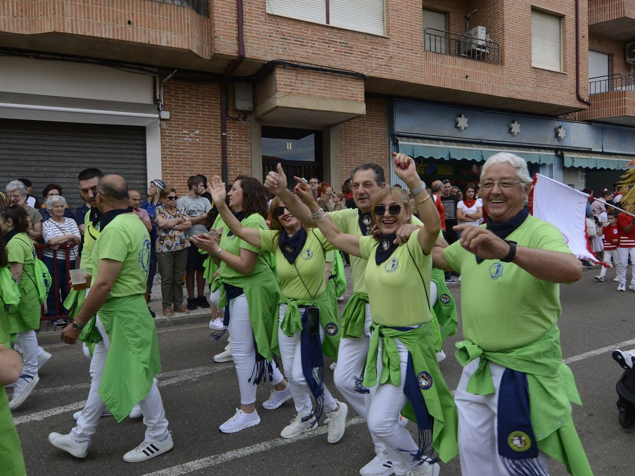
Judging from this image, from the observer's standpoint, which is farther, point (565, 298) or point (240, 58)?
point (240, 58)

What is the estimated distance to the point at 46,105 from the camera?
10787 millimetres

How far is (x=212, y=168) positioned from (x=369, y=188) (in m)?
9.48

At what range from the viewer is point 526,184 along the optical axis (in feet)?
8.27

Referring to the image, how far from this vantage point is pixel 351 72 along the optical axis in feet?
41.6

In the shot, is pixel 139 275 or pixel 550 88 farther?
pixel 550 88

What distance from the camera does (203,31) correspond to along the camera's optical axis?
11.4m

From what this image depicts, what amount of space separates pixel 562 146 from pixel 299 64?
1108 cm

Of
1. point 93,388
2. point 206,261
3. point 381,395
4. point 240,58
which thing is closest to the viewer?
point 381,395

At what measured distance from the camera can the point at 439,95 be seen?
15.2m

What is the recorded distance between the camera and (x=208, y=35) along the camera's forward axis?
11.4 metres

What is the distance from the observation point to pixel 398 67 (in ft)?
44.3

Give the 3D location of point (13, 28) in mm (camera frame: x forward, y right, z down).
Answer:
(9819, -5335, -3684)

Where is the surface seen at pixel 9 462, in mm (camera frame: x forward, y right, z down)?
(2027, -1114, 815)

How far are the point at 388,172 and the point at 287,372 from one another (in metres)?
11.3

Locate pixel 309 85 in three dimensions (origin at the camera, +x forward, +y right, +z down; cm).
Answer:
(1210, -17, -339)

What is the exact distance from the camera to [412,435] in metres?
3.94

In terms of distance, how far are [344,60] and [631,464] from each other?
1088 cm

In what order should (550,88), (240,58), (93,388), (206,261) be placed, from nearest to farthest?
(93,388), (206,261), (240,58), (550,88)

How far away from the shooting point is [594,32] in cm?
1997

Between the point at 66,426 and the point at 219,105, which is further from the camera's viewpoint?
the point at 219,105

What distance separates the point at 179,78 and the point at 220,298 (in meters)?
8.79

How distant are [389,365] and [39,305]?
3871 millimetres
